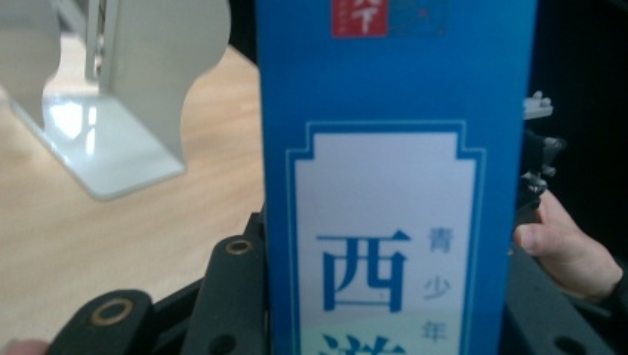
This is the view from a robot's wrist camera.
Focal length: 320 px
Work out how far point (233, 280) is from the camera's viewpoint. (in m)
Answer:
I'd say 0.072 m.
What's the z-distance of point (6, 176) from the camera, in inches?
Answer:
The camera is 9.2 in from point (6, 176).
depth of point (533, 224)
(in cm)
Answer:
Close to 21.0 cm.
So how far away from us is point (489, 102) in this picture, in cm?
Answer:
Somewhere near 4.9 cm.
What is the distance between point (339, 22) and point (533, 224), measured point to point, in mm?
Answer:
Somewhere around 222 mm.
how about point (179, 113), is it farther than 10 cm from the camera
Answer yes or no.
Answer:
Yes
